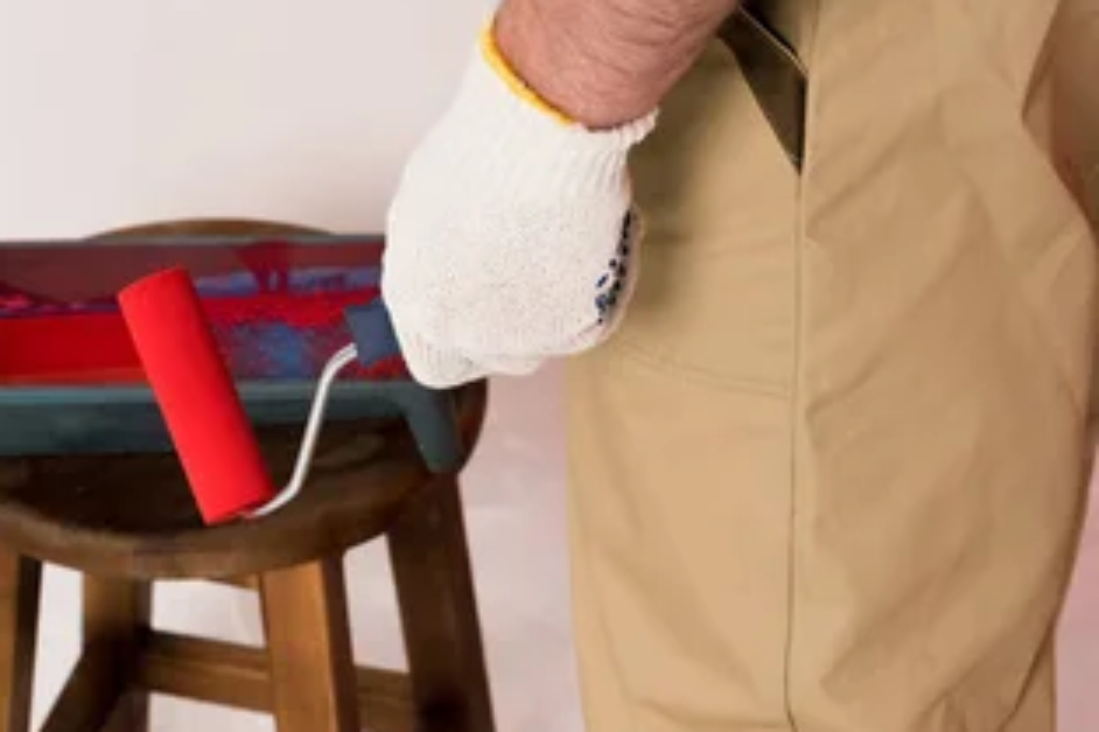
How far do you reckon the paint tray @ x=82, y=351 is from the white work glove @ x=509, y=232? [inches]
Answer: Approx. 23.0 inches
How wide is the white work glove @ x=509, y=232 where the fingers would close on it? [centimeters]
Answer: Approx. 11.7 centimeters
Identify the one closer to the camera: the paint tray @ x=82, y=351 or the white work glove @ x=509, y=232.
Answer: The white work glove
